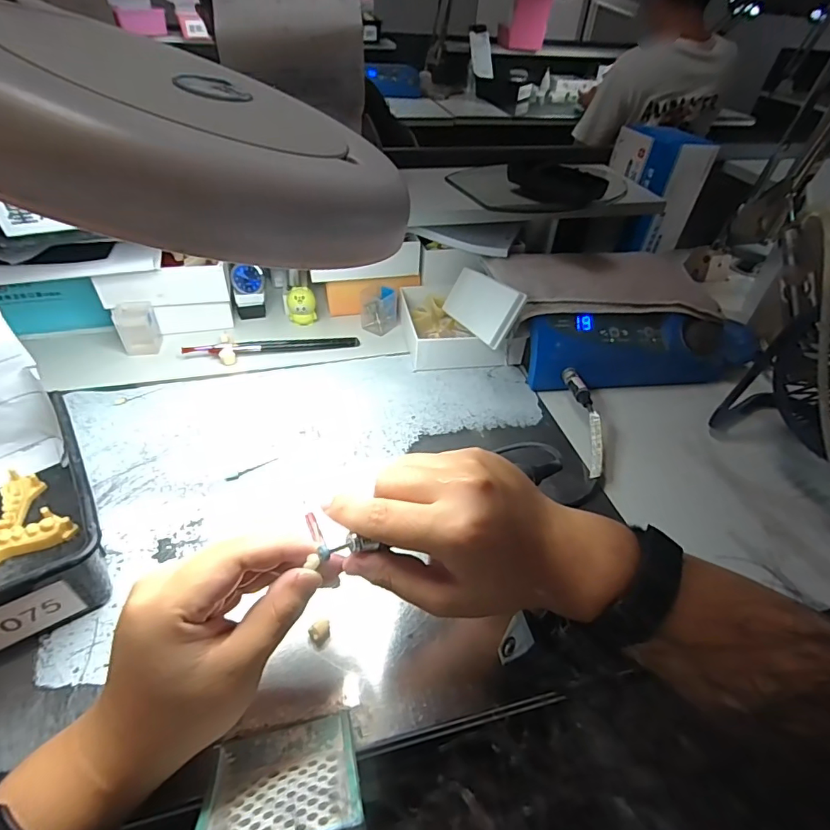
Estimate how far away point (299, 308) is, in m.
0.568
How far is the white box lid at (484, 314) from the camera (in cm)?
52.2
